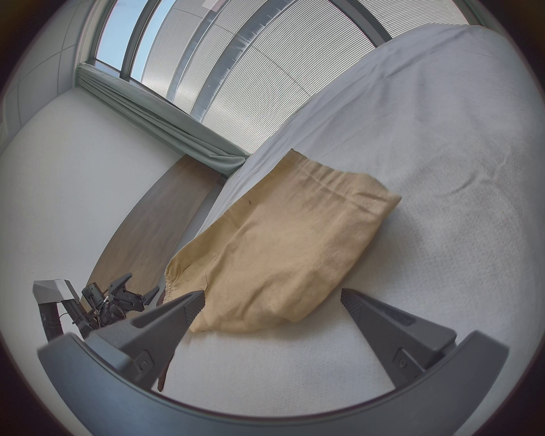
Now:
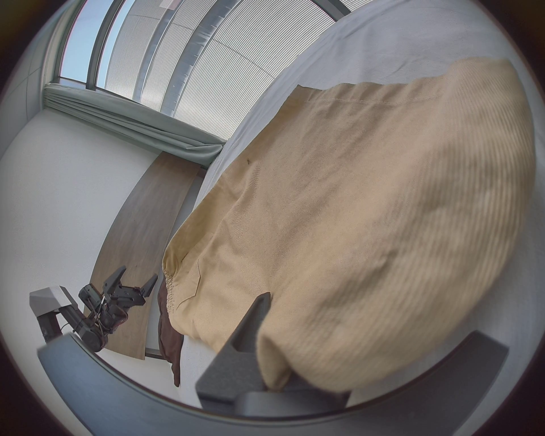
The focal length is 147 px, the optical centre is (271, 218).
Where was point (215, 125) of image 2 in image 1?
[241, 137]
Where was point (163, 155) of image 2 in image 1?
[186, 157]
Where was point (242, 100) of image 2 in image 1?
[271, 117]
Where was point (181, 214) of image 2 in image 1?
[194, 220]
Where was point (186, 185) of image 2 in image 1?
[204, 192]
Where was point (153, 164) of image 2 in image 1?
[175, 165]
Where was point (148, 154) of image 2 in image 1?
[171, 153]
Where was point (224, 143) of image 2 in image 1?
[245, 158]
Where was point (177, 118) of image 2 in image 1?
[207, 120]
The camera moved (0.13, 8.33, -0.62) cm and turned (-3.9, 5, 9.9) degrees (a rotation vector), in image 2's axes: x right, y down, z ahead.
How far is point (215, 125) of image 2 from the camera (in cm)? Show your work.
Same point in image 1: (241, 137)
Lens distortion: too large to triangulate
Depth ≈ 102.9 cm
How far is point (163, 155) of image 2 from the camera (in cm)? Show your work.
Same point in image 1: (186, 157)
Lens distortion: too large to triangulate
Depth ≈ 105.5 cm
